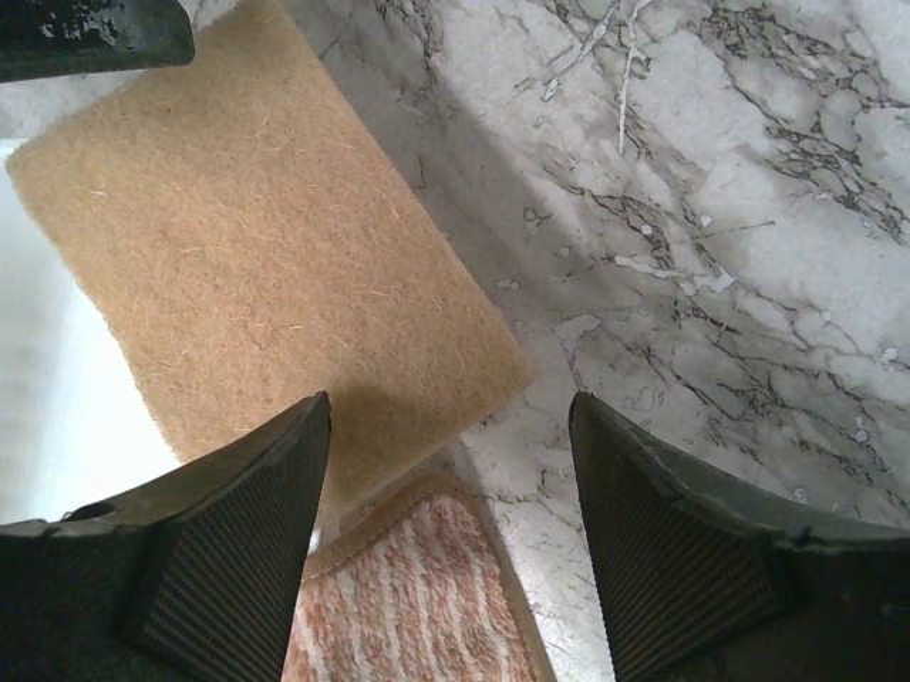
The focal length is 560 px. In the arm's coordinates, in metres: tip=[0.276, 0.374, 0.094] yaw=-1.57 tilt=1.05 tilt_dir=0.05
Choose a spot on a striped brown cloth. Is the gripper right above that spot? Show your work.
Striped brown cloth: at (415, 597)
Spot straight below the gripper: (437, 412)
Gap right in the image ≈ -0.014 m
Gap up in the image ≈ -0.059 m
Image right, in the arm's axes = (cos(yaw), sin(yaw)) = (cos(-1.57), sin(-1.57)) = (0.001, -1.000)
Image up, in the arm's axes = (-sin(yaw), cos(yaw)) = (1.000, 0.001)
Move = gap right × image right + gap up × image up = -0.014 × (0.001, -1.000) + (-0.059) × (1.000, 0.001) = (-0.059, 0.014) m
Target = tip + move = (0.276, 0.374) + (-0.059, 0.014) = (0.217, 0.388) m
Length of the move = √((-0.059)² + 0.014²) = 0.061 m
Lined up (within 0.02 m)? 0.061 ≥ 0.02, so no
